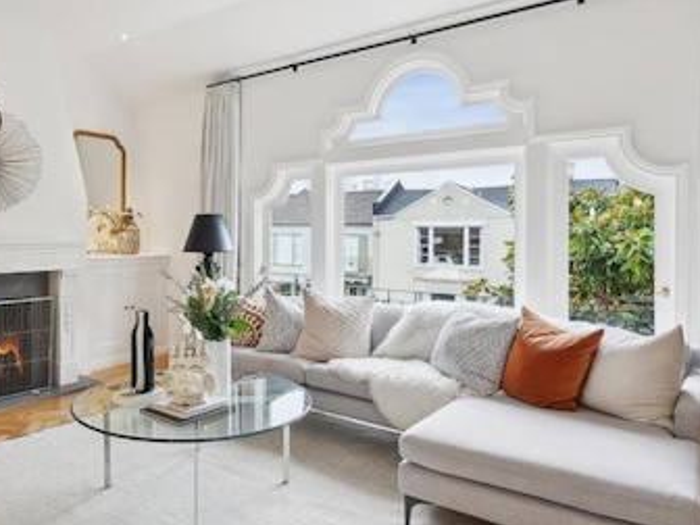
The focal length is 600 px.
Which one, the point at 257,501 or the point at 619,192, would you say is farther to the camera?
the point at 619,192

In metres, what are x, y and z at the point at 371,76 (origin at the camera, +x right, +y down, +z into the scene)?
(0.13, -1.38, 4.52)

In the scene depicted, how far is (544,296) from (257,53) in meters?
2.84

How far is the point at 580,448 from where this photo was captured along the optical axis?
2.53m

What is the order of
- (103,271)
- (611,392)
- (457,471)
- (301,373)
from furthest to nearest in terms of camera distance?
(103,271) → (301,373) → (611,392) → (457,471)

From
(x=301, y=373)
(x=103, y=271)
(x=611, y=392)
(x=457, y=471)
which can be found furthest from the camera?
(x=103, y=271)

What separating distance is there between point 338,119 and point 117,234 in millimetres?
2348

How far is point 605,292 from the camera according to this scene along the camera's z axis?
12.7ft

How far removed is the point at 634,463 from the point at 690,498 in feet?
0.81

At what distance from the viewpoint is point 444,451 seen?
2551 millimetres

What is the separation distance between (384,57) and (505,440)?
2914 millimetres

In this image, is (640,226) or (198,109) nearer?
(640,226)

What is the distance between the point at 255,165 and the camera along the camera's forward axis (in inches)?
201

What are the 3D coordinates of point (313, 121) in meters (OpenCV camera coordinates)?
(-0.31, -1.13, 4.81)

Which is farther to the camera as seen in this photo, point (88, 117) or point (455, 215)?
point (88, 117)

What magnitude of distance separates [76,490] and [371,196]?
9.66 feet

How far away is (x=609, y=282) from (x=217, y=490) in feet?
8.31

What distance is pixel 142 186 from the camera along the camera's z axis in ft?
19.2

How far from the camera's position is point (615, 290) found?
152 inches

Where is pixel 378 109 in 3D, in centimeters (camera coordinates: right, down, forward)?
(18, -113, 451)

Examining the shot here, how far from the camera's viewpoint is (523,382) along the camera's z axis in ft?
10.4

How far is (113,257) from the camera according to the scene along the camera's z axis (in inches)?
204

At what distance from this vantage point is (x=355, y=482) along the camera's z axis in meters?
3.13
